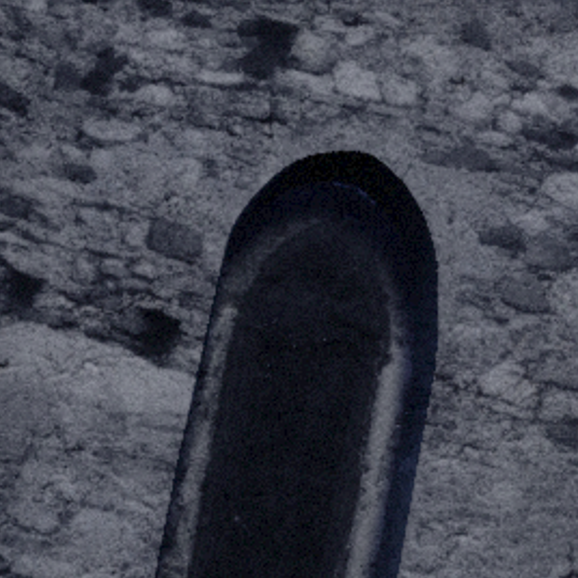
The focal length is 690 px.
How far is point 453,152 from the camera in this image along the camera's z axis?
3.53 meters

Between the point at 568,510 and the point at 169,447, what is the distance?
1845 mm

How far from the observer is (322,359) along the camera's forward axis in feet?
11.8

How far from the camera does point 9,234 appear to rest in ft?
10.4

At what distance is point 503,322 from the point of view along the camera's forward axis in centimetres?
336

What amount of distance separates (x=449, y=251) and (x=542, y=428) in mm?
923

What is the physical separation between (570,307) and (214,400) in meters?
1.74

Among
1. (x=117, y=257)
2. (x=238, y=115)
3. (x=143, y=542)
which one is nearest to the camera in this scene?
(x=143, y=542)

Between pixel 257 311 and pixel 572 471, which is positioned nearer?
pixel 572 471

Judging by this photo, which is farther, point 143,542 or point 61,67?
point 61,67

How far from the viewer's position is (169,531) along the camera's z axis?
10.8 feet

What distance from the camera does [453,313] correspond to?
11.0ft

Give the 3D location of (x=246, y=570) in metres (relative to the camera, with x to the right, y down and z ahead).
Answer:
(-0.21, 1.43, 3.30)

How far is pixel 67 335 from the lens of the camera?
3.10m

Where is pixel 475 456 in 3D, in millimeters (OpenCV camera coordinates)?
(843, 783, 3193)

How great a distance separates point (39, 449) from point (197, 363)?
0.82m

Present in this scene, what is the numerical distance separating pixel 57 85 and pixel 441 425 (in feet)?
7.88

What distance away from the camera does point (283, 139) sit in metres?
3.45

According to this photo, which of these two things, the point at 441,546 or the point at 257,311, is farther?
the point at 257,311

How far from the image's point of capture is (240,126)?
3435 millimetres

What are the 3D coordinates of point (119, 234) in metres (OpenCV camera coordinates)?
(-0.80, -0.24, 3.24)

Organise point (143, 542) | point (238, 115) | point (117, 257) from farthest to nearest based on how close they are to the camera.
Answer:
1. point (238, 115)
2. point (117, 257)
3. point (143, 542)

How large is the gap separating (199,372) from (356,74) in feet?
5.25
